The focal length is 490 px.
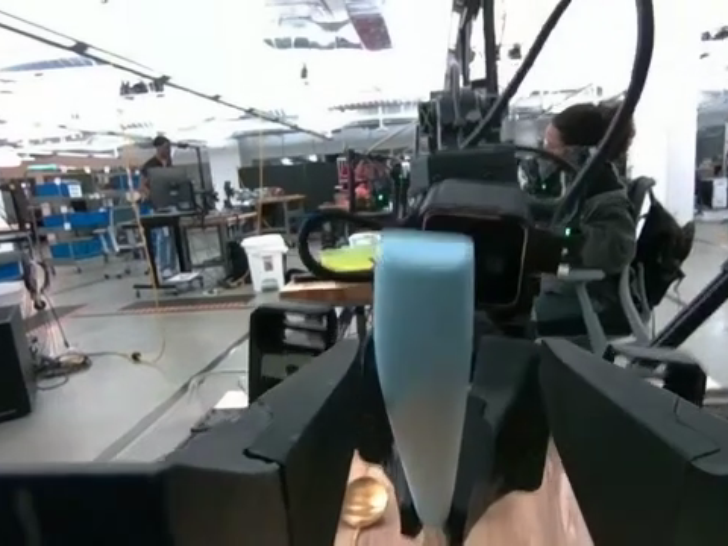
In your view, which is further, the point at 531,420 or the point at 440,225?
the point at 440,225

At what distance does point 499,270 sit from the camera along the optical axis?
0.21 m

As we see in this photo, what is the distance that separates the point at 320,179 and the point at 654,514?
19.117 ft

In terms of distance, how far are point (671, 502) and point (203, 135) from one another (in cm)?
601.1

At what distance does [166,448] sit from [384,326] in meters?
2.76

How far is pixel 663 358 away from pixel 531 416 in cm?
5.5

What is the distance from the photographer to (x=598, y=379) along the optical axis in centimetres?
8.0

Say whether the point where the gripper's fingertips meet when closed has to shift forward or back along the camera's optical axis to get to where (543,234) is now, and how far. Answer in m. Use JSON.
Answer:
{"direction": "forward", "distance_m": 0.093}

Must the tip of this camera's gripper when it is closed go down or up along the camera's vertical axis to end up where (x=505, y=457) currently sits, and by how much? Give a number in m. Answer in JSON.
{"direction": "down", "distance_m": 0.049}

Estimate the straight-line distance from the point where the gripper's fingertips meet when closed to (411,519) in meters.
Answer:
0.05

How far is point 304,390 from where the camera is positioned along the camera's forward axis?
80 mm

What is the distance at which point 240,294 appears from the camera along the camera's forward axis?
5.46 meters

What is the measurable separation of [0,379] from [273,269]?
2657mm

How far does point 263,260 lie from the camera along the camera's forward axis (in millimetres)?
5335

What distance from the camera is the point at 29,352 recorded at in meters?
3.31

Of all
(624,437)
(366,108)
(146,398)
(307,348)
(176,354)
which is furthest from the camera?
(366,108)

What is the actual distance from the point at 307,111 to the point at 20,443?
4019 millimetres

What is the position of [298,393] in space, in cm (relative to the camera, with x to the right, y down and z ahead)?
(-1.0, 1.9, 7.9)

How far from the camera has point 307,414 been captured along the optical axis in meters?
0.07

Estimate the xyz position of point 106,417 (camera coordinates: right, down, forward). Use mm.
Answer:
(-1461, 830, 2936)

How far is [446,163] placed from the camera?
0.28 metres

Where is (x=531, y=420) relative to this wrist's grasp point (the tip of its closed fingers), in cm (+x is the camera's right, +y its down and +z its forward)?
(4.3, 3.6, 7.2)

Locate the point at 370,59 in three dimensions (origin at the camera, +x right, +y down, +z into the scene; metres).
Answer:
(0.085, -2.301, 5.320)

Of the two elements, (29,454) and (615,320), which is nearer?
(615,320)

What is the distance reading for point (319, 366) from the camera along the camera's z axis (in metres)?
0.09

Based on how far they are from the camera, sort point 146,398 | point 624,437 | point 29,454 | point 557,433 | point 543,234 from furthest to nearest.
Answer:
point 146,398, point 29,454, point 543,234, point 557,433, point 624,437
